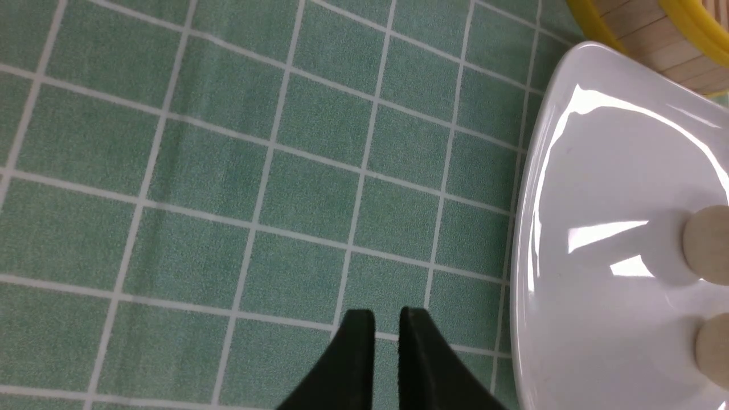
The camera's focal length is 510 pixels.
For the spot at pixel 691,236 and the spot at pixel 539,161, how much farther from the camera is the first? 5.2 centimeters
Between the spot at pixel 102,140 and the spot at pixel 656,263, what's the distance? 32.7 centimeters
Distance of the spot at pixel 656,263 from the lens? 33.6 centimeters
